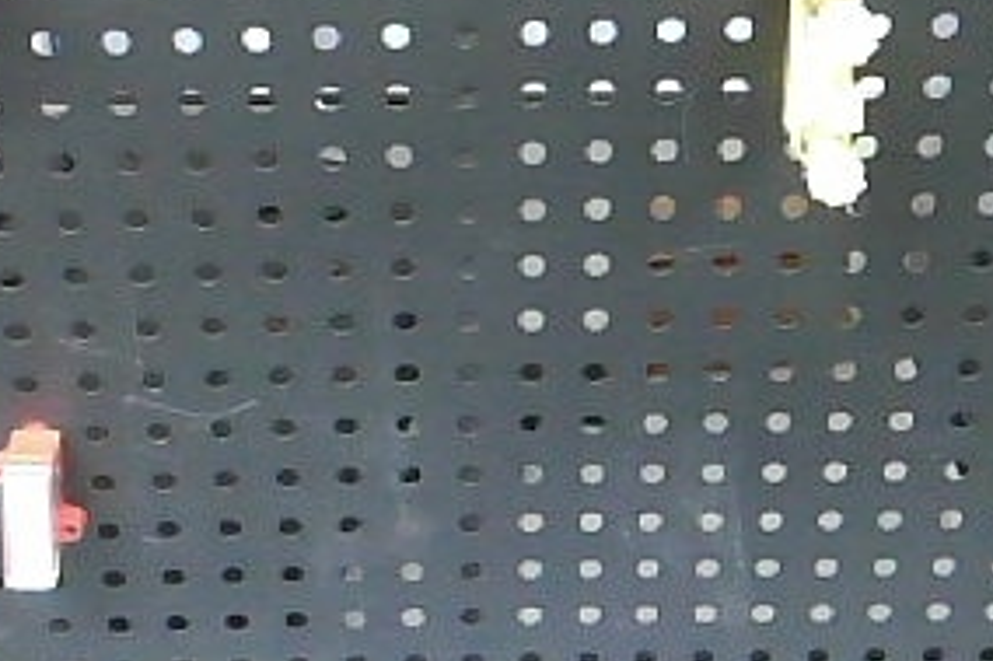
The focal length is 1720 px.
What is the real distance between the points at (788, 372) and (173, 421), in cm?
15.7
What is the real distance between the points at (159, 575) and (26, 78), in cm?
14.9
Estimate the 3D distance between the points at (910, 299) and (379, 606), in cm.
16.6
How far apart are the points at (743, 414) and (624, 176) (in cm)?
7.5
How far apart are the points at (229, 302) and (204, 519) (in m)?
0.067
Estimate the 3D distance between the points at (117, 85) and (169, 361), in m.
0.077
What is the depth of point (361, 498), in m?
0.451
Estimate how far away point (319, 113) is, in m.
0.402
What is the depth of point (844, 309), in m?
0.426
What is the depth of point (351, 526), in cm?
45.4
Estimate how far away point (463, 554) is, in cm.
46.0
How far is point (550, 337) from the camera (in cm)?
43.1
